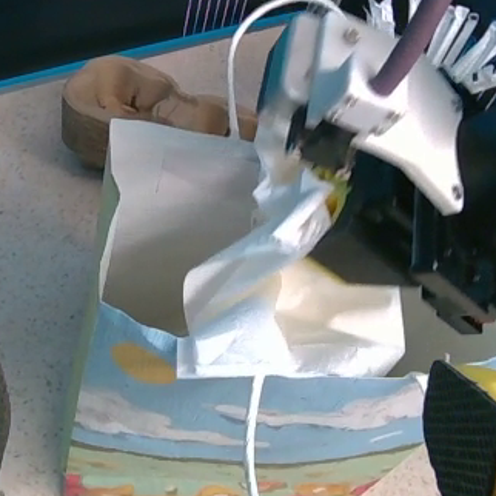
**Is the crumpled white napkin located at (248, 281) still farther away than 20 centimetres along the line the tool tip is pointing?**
no

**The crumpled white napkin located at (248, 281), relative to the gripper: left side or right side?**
right

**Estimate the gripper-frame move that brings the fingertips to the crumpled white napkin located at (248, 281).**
1.4 centimetres right, 9.1 centimetres down, 14.9 centimetres forward

